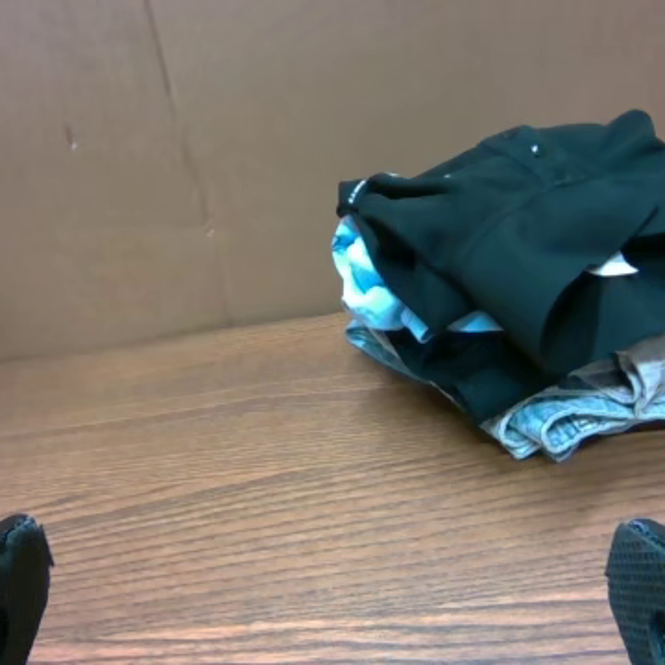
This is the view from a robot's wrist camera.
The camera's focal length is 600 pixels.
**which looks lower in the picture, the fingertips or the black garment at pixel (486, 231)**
the fingertips

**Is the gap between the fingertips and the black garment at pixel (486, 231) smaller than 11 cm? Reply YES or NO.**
NO

